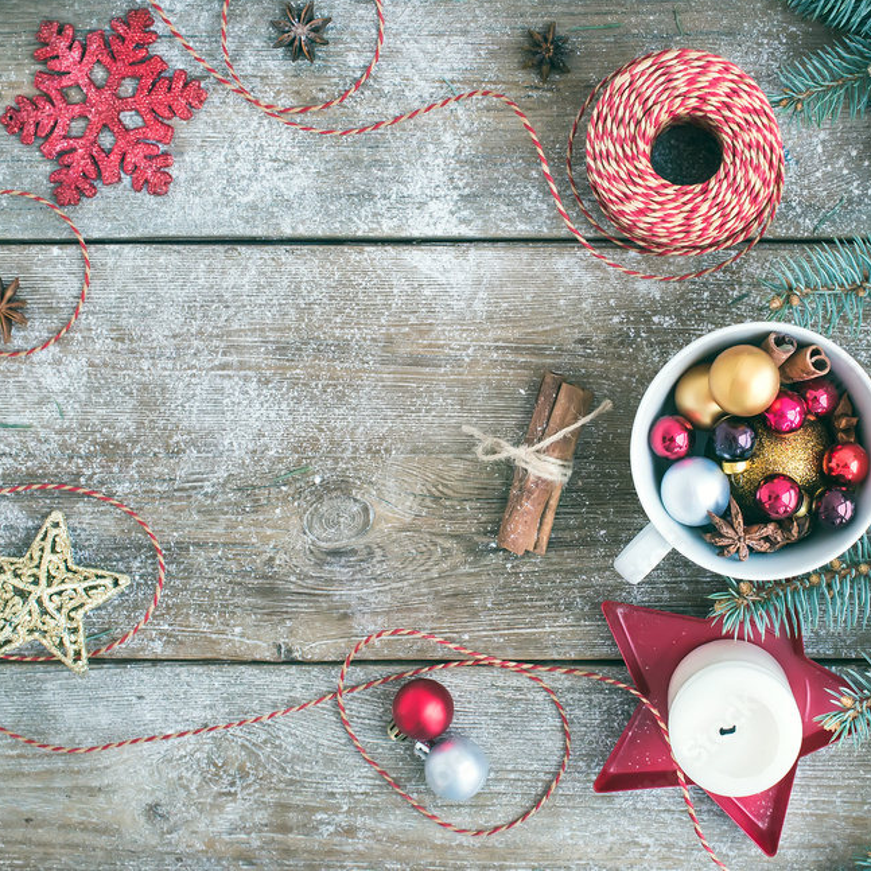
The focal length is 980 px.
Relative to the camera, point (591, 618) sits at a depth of 44.8 cm.
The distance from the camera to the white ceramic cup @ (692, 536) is 38.3 cm.
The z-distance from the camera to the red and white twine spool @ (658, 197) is 39.4 cm.
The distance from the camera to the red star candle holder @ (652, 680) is 43.5 cm.
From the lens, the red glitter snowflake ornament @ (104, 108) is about 44.5 cm away.
